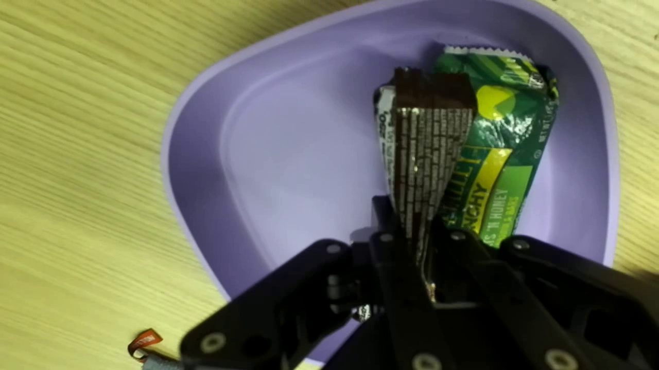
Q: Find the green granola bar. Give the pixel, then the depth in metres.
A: (506, 133), 0.140 metres
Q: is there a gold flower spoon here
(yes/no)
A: No
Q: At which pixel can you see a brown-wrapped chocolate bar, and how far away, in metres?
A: (430, 139), 0.125 metres
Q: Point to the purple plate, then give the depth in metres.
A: (289, 154), 0.189 metres
